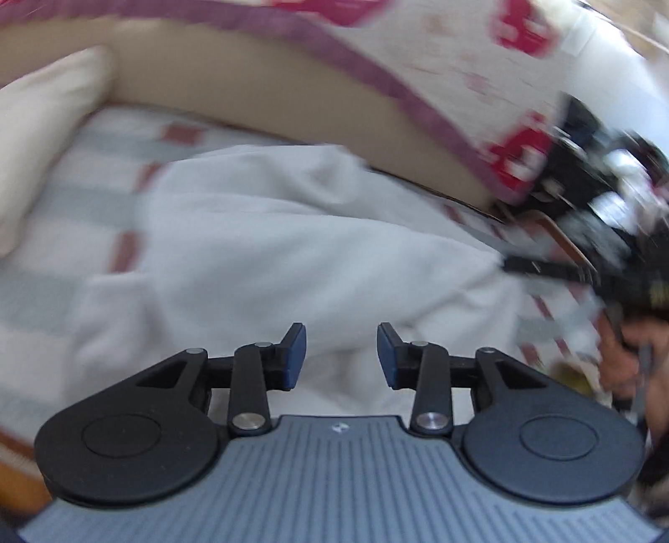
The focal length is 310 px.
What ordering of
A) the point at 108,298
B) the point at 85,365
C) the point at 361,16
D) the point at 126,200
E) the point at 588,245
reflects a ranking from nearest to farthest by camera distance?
the point at 85,365 → the point at 108,298 → the point at 126,200 → the point at 361,16 → the point at 588,245

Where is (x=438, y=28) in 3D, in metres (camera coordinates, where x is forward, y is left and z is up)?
(0.431, -0.182, 0.426)

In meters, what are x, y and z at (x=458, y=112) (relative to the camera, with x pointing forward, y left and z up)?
(0.565, -0.250, 0.313)

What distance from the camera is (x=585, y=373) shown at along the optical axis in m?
0.268

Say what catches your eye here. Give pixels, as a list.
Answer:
- white garment [268,251]

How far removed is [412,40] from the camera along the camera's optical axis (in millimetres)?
443

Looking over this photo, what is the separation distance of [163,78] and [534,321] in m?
0.856

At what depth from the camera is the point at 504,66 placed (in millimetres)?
501

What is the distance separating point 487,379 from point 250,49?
1.757 feet

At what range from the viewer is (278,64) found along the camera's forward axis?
0.442 m

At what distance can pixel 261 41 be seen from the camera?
40.2cm

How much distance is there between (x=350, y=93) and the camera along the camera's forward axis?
1.685 feet

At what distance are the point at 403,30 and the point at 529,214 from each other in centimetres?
72.3

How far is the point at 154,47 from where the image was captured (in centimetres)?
34.9

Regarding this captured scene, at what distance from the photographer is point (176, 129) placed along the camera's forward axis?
0.415 m

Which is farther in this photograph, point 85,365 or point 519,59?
point 519,59

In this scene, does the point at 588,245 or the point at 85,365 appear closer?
the point at 85,365

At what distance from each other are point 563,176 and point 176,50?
1.002m
